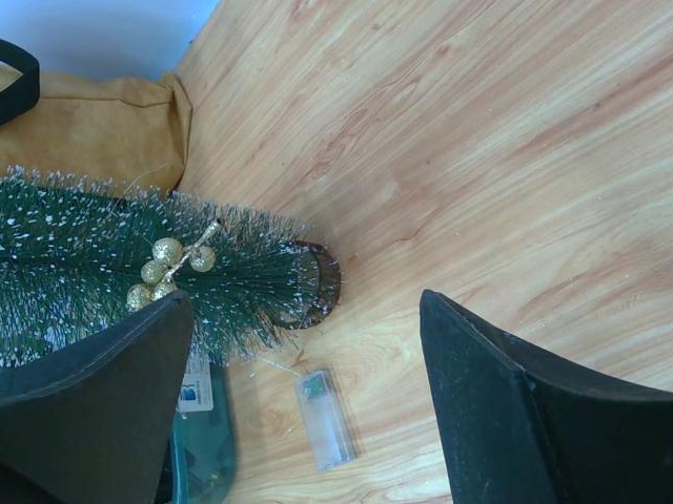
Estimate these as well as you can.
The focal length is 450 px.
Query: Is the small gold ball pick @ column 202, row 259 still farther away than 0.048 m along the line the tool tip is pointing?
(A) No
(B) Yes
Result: B
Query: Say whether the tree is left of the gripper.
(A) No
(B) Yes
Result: B
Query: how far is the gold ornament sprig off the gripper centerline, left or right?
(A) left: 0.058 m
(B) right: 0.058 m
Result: A
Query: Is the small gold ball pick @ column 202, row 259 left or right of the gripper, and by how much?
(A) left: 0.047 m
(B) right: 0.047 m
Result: A
